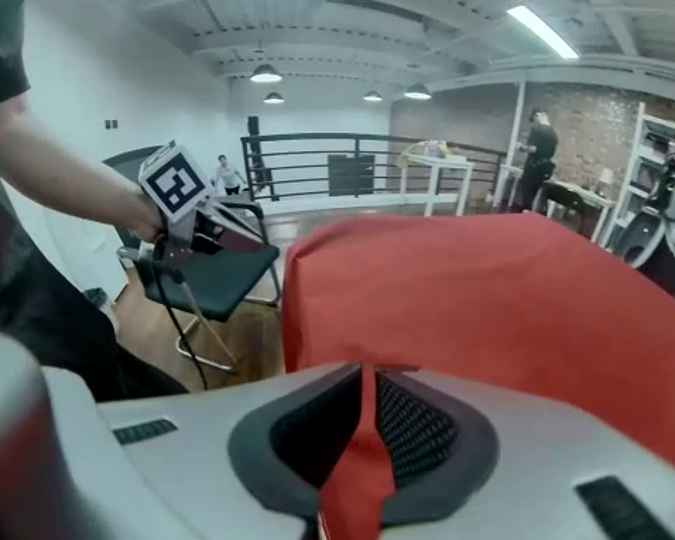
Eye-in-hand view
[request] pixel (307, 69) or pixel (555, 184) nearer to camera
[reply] Pixel (555, 184)
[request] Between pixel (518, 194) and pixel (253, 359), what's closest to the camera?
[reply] Pixel (253, 359)
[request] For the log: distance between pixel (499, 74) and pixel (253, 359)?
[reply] Approx. 17.7 ft
